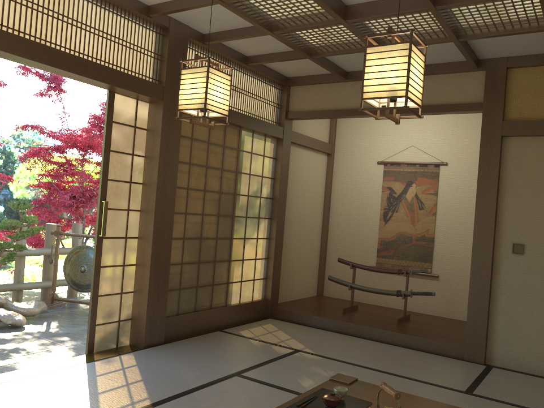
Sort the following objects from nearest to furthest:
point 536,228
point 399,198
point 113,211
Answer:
point 113,211 → point 536,228 → point 399,198

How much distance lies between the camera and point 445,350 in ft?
16.6

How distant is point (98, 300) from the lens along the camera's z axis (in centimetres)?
430

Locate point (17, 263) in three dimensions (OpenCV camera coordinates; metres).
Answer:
(-3.24, 0.76, 6.38)

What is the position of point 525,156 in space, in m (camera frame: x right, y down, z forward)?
(2.43, -0.46, 4.81)

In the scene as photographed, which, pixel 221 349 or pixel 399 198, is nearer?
pixel 221 349

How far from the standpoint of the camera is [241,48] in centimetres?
527

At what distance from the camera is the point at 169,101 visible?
459 centimetres

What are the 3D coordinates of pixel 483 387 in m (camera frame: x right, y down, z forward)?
(1.74, 1.52, 4.12)

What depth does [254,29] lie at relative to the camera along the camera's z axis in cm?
459

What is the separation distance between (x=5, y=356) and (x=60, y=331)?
0.93 metres

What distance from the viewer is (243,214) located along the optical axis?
19.0 ft

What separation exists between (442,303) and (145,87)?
179 inches

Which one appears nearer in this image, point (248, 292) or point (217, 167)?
point (217, 167)

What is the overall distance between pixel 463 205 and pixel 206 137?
11.2 feet

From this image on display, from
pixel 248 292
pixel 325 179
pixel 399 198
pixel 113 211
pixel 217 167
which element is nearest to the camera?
pixel 113 211

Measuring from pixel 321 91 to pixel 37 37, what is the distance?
336cm

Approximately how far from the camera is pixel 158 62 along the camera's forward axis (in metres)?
4.57

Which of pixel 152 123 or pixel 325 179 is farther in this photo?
pixel 325 179

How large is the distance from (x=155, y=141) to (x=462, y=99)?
3112mm

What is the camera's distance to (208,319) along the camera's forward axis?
530 cm

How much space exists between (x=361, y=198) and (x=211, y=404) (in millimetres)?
4412

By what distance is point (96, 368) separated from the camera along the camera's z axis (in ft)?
12.7
